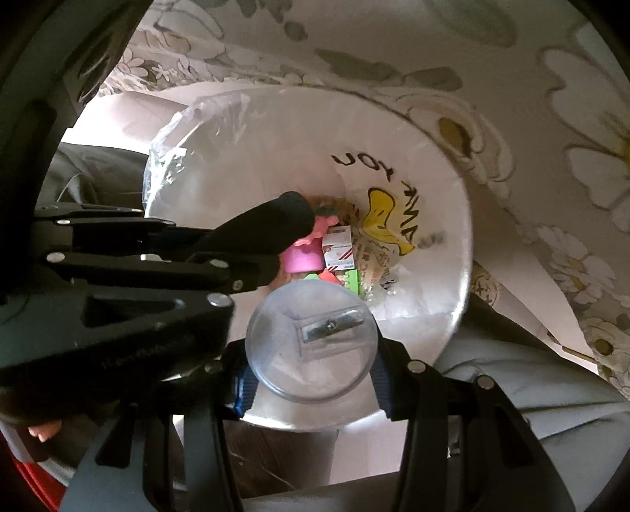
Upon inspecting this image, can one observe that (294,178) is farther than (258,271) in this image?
Yes

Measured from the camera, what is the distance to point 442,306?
0.136 meters

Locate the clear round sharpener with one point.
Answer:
[310,343]

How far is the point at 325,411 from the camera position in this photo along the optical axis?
14.4cm

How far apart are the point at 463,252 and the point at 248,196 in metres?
0.217

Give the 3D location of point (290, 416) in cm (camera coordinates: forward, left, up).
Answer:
(14.6, 2.0, -11.0)

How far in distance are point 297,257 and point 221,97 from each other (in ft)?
0.869

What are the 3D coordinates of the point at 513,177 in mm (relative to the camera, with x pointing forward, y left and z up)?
(76, -87, 38)

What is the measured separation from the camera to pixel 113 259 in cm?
5.2

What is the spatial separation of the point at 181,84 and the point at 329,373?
0.959 ft

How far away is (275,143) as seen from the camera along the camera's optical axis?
20.0 cm

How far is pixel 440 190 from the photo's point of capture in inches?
5.64

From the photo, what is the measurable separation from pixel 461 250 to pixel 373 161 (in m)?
0.122

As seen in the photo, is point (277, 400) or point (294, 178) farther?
point (294, 178)

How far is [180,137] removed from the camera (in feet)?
0.490

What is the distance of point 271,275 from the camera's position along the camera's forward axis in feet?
0.408

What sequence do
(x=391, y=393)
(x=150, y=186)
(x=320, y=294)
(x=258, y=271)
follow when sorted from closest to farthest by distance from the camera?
(x=391, y=393)
(x=320, y=294)
(x=258, y=271)
(x=150, y=186)

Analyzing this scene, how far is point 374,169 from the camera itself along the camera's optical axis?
0.715 feet
